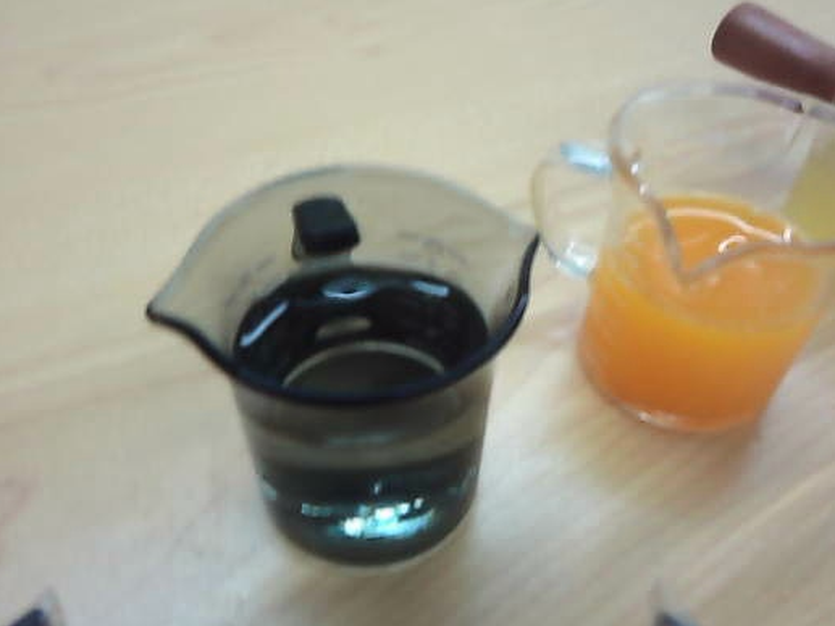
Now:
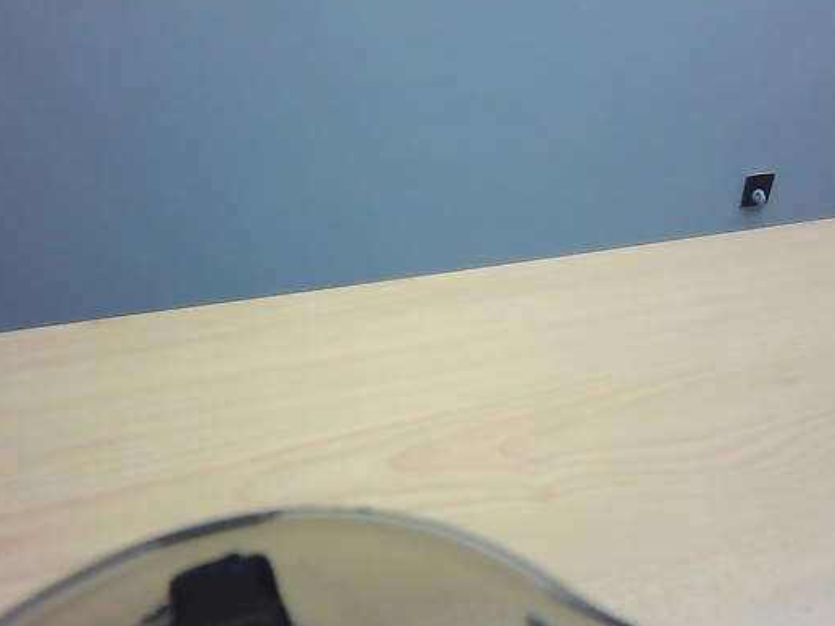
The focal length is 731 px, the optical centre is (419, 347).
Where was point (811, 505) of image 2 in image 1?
[622, 42]
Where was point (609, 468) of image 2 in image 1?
[435, 29]
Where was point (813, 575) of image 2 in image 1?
[615, 89]
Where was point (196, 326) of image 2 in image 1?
out of view
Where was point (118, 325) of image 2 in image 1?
out of view
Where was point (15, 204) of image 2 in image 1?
out of view
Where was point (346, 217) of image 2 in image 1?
out of view
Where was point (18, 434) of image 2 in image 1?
out of view
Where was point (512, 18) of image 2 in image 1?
out of view
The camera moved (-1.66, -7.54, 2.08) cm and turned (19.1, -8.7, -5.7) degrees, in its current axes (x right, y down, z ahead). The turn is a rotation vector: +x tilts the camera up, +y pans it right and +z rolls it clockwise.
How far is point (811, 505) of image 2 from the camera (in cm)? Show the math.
Same point in image 1: (622, 42)
Lens distortion: small
Without the rotation = (622, 42) rotated by (-19.1, 8.7, 5.7) degrees = (746, 319)
Disparity in y = 319 - 505 = -186 px
Pixels from centre = 319 - 347 = -28 px
Depth = (focal length * move down - pixels from centre * move ahead) / disparity = (731 * (-7.54) - (-28) * 2.08) / (-186) = (-5511.74 - (-58.24)) / (-186) = -5453.5 / (-186) = 29.3 cm
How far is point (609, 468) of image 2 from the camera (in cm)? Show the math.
Same point in image 1: (435, 29)
Lens distortion: small
Without the rotation = (435, 29) rotated by (-19.1, 8.7, 5.7) degrees = (560, 296)
Disparity in y = 296 - 468 = -172 px
Pixels from centre = 296 - 347 = -51 px
Depth = (focal length * move down - pixels from centre * move ahead) / disparity = (731 * (-7.54) - (-51) * 2.08) / (-172) = (-5511.74 - (-106.08)) / (-172) = -5405.66 / (-172) = 31.4 cm
